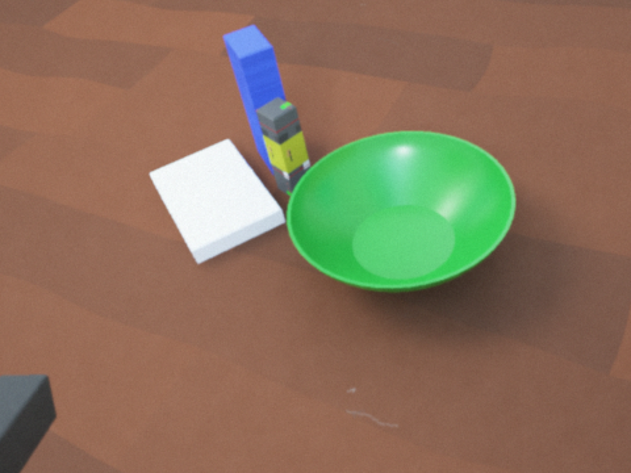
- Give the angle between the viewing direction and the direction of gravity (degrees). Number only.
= 46
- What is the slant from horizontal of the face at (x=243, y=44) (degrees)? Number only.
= 0
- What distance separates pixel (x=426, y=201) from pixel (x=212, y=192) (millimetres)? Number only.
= 113
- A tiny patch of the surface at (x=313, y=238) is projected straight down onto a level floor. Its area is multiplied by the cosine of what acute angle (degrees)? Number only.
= 46
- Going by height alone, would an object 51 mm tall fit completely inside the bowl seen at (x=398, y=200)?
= no
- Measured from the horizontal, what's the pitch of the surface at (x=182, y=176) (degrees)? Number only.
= 0
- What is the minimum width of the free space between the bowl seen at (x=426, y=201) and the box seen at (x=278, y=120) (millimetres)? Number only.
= 17
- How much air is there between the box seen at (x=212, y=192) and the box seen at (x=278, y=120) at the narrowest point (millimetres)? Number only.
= 8
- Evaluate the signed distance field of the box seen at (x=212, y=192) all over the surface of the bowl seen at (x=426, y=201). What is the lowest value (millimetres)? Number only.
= 22
